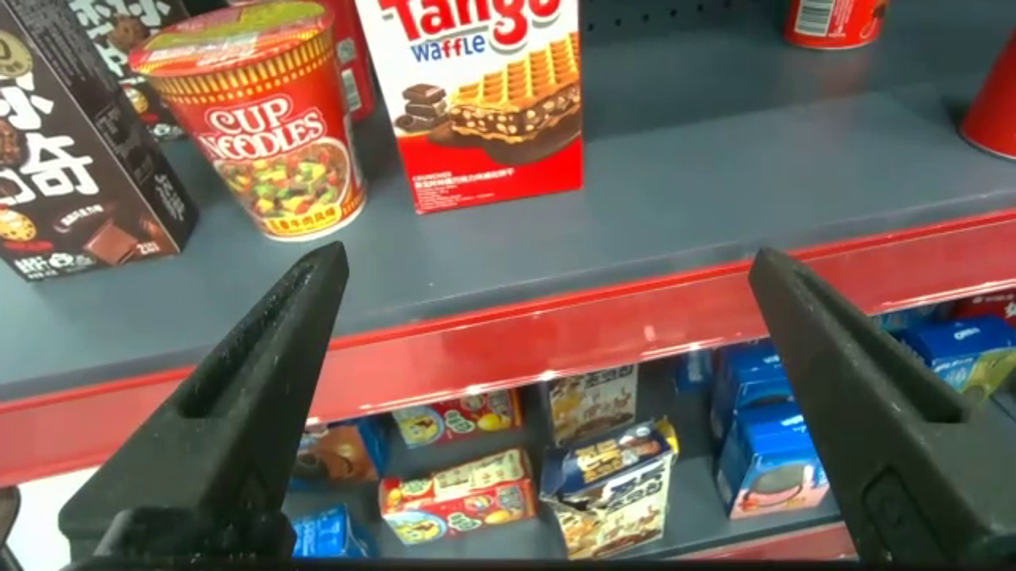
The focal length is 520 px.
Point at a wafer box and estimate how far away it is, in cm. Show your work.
Pixel: (478, 65)
Edge pixels: (387, 106), (579, 98)
Size in pixels = sqrt((579 - 387)^2 + (106 - 98)^2) = 192 px
Actual size: about 9.4 cm
Distance = focal length * actual size / size in pixels = 520 * 9.4 / 192 = 25.5 cm
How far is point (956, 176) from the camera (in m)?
0.27
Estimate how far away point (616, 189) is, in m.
0.29
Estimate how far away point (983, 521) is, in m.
0.06
